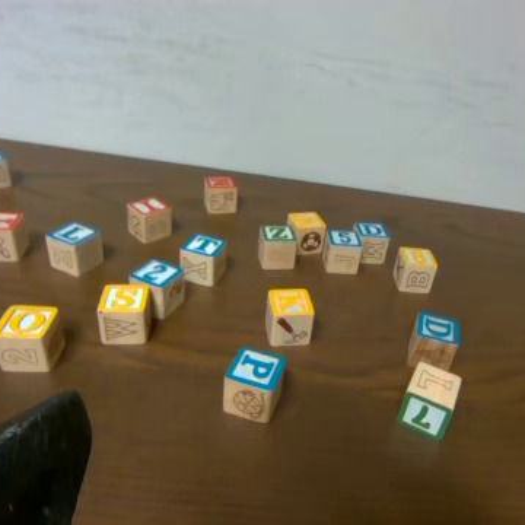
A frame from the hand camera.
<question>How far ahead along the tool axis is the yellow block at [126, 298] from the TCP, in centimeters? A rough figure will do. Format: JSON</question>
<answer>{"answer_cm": 21}</answer>
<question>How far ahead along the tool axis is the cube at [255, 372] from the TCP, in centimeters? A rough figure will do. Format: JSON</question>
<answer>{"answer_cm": 16}</answer>
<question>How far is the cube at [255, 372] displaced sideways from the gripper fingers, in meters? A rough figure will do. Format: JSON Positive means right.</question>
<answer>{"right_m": -0.04}</answer>
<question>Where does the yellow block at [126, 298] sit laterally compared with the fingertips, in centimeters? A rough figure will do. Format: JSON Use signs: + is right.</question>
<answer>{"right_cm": -14}</answer>
